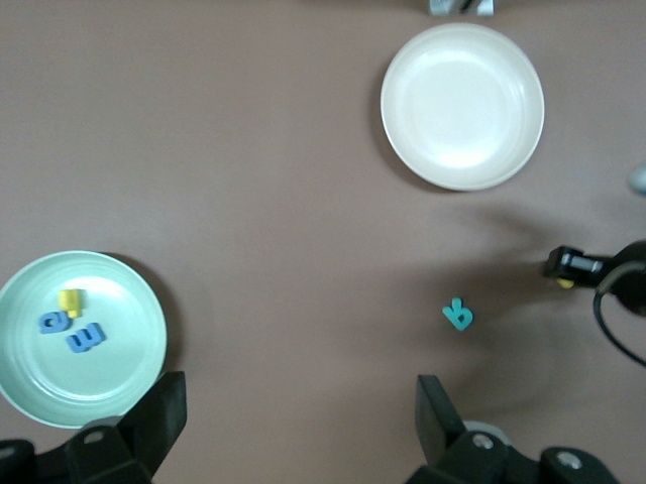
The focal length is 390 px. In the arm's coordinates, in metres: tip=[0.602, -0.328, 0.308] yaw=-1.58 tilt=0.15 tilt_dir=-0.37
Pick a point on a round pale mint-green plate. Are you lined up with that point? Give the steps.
Round pale mint-green plate: pixel (68, 388)
Going straight down, the gripper lands at: (304, 312)
Gap right in the picture ≈ -0.278 m
Gap up in the picture ≈ -0.082 m
Picture right, in the arm's axes = (cos(yaw), sin(yaw)) = (cos(-1.58), sin(-1.58)) = (-0.009, -1.000)
Picture up, in the arm's axes = (-sin(yaw), cos(yaw)) = (1.000, -0.009)
Move = gap right * picture right + gap up * picture up = -0.278 * (-0.009, -1.000) + (-0.082) * (1.000, -0.009) = (-0.079, 0.279) m
New position = tip + move = (0.602, -0.328) + (-0.079, 0.279) = (0.523, -0.049) m
Distance to move = sqrt((-0.079)^2 + 0.279^2) = 0.290 m
Lined up (within 0.02 m)? 0.290 >= 0.02, so no
